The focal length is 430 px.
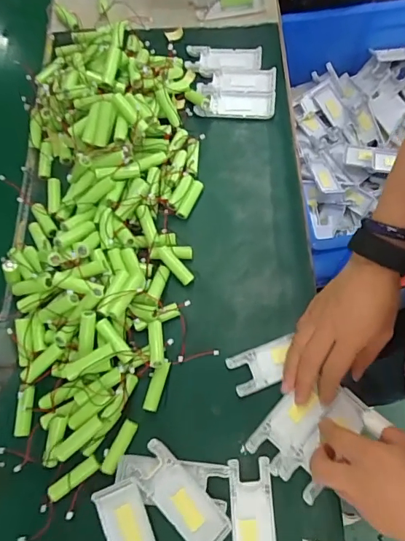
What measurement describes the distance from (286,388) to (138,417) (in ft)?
0.496

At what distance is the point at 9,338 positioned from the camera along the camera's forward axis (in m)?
0.455

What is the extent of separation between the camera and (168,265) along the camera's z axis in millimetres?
488

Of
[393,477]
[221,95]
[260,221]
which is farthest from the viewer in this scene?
[221,95]

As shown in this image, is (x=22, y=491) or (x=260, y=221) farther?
(x=260, y=221)

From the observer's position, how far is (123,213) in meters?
0.488

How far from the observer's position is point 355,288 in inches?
15.59

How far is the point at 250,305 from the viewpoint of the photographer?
472 mm

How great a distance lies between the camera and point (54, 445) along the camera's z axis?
1.374 feet

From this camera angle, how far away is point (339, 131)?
29.52 inches

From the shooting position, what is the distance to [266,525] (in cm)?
39.7

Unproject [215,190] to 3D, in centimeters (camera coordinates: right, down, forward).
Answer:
(1.7, -9.9, 53.4)

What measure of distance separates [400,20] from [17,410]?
799mm

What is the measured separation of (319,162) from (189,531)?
1.981 feet

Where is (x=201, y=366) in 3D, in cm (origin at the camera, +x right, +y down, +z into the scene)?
(0.0, 10.0, 45.3)

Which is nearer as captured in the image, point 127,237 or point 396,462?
point 396,462

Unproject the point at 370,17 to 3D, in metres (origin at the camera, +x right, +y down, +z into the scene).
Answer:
(0.279, -0.419, 0.686)

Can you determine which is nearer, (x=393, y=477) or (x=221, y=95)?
(x=393, y=477)

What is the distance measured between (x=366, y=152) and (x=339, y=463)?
1.769ft

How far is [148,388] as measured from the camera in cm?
44.7

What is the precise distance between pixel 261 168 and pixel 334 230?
290 millimetres

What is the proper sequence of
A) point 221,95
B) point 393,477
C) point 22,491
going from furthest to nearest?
point 221,95
point 22,491
point 393,477

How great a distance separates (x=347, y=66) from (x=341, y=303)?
57.6 centimetres
